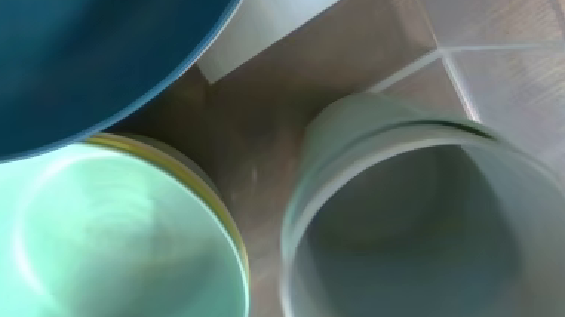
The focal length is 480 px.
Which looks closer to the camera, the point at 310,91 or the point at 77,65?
the point at 77,65

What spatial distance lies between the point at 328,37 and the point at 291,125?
0.139 feet

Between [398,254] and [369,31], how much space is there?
100 millimetres

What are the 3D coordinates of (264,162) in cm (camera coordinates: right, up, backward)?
(-0.9, -0.2, -23.1)

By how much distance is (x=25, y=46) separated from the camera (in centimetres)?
17.5

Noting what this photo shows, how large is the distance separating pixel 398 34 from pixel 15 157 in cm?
16.0

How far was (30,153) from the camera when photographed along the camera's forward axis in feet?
0.45

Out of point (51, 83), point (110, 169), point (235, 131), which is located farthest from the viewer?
point (235, 131)

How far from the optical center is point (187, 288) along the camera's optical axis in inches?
8.70

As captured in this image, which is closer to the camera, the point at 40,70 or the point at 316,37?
the point at 40,70

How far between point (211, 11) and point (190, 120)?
89mm

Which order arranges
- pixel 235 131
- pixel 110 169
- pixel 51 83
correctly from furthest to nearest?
pixel 235 131
pixel 110 169
pixel 51 83

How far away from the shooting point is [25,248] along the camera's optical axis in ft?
0.69

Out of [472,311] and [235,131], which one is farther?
[235,131]

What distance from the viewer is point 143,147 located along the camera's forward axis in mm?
170

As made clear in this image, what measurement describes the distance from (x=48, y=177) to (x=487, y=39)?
201 millimetres

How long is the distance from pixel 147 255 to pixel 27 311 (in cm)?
5.8

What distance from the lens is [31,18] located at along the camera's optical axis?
17.8 centimetres

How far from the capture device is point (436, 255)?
0.21 m

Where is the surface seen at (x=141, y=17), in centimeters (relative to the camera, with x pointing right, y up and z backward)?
(-4.8, 4.8, -16.5)

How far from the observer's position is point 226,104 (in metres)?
0.22

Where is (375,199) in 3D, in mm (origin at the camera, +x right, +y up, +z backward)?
(44, -19, -227)

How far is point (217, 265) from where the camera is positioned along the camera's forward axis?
0.21m
